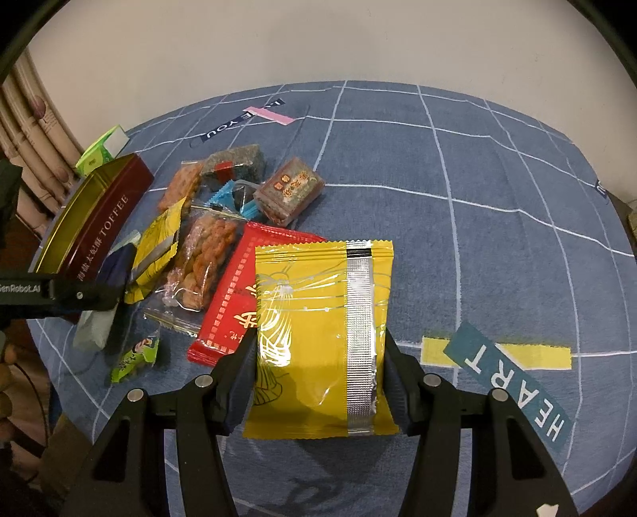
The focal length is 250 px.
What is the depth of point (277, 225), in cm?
18.6
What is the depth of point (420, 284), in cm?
15.1
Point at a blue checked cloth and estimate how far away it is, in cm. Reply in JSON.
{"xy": [505, 236], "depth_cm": 15.8}
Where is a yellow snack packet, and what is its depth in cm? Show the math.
Position in the image: (321, 295)
Endpoints: (258, 341), (384, 338)
Size in the image = √((384 − 258)² + (341 − 338)²) = 126 px
True size ≈ 5.4 cm
Distance = focal length × true size / size in the image = 250 × 5.4 / 126 = 10.7 cm
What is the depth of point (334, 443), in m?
0.112
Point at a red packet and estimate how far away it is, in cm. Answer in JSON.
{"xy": [231, 315], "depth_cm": 14.3}
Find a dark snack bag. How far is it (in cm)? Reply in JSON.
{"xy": [295, 185], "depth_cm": 17.5}
